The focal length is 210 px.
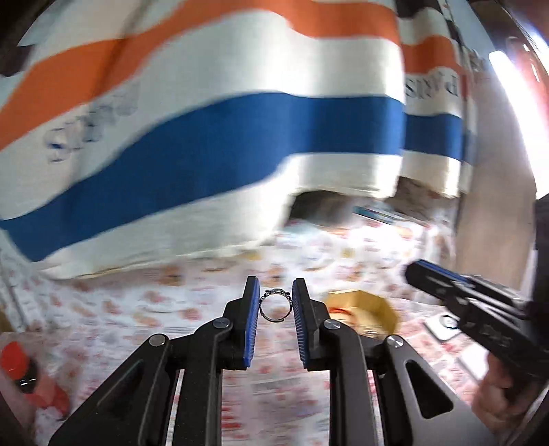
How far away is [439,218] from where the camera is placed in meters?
0.345

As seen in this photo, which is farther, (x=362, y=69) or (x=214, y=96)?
(x=362, y=69)

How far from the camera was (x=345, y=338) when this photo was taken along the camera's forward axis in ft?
0.216

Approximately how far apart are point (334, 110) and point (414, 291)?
0.370m

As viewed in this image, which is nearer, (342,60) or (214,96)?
(214,96)

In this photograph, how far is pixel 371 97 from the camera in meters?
0.170

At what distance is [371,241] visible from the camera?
0.283m

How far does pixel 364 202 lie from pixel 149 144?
0.373m

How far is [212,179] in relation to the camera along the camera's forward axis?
135 mm

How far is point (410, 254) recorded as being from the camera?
0.321 m

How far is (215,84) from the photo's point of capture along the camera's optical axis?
11.5cm

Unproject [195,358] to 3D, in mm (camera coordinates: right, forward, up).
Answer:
(-25, 55, -41)

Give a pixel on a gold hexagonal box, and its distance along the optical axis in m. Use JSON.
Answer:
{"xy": [364, 314], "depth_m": 0.308}

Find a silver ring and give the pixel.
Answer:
(275, 305)

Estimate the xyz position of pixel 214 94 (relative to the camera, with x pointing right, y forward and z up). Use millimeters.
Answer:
(-40, 117, 91)

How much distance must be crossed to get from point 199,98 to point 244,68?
0.123ft

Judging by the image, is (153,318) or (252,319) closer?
(252,319)

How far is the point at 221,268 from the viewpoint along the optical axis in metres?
0.252

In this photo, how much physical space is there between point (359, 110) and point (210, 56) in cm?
15.5
